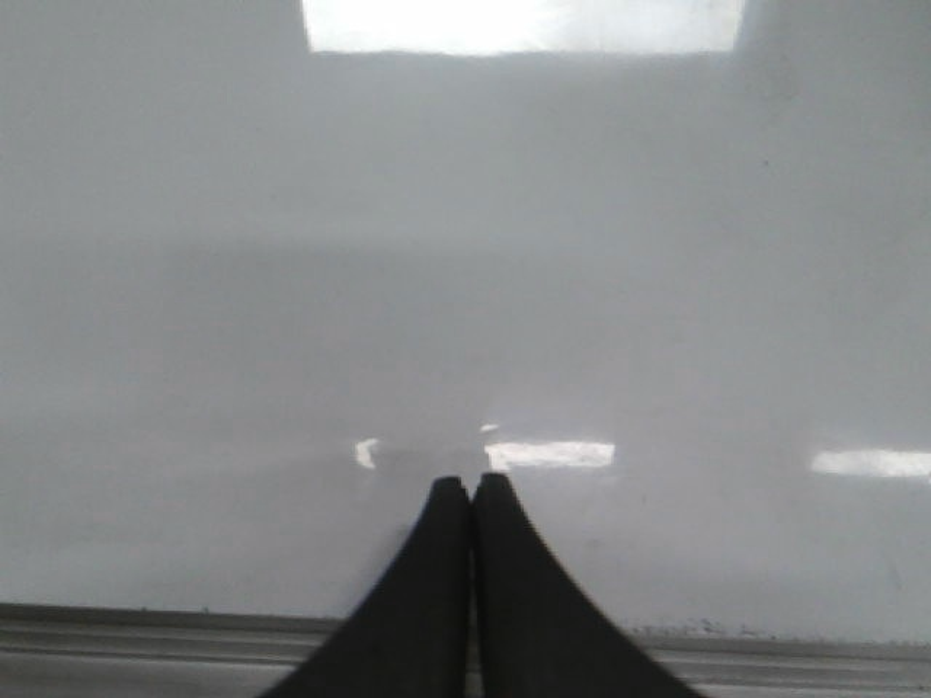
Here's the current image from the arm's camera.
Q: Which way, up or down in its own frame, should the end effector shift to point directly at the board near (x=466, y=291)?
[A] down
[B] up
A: B
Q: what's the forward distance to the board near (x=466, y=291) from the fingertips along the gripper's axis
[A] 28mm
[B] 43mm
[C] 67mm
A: B
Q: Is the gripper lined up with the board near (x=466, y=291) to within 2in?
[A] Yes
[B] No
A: A
